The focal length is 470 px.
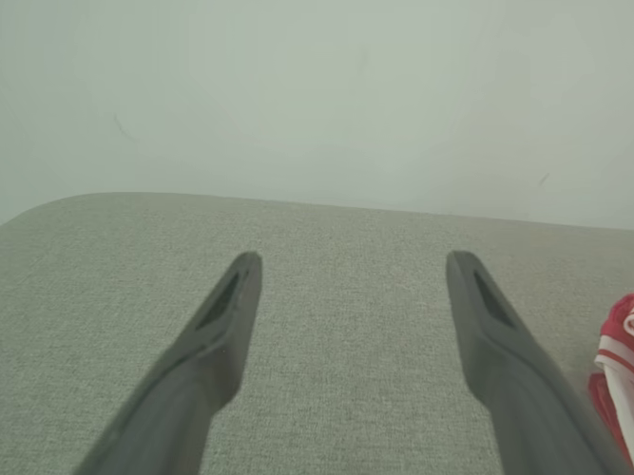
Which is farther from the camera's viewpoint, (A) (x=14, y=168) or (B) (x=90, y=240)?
(A) (x=14, y=168)

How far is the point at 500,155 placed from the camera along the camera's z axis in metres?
0.62

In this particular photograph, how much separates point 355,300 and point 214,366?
24.0 centimetres

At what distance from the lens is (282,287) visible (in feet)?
1.09

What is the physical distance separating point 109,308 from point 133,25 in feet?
1.39

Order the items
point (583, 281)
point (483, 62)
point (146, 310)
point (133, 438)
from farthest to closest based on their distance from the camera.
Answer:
point (483, 62), point (583, 281), point (146, 310), point (133, 438)

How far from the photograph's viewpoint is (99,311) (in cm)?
31.3

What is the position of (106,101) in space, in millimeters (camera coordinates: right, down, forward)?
(-277, -181, 633)

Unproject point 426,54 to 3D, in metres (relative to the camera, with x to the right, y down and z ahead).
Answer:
(0.137, -0.229, 0.573)

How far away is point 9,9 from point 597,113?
761mm

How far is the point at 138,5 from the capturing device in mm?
579

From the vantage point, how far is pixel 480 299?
3.46 inches

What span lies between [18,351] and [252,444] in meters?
0.16

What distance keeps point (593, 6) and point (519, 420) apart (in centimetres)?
63.2

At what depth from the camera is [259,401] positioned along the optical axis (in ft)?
0.80

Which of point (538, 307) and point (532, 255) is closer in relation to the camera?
point (538, 307)

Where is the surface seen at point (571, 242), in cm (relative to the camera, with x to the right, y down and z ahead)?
(24.3, 0.5, 42.1)

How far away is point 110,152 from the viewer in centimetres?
66.3

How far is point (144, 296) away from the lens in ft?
1.07

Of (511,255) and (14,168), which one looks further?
(14,168)

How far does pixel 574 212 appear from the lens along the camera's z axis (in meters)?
0.64

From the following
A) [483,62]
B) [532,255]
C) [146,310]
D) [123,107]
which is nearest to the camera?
[146,310]

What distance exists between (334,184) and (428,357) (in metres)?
0.42
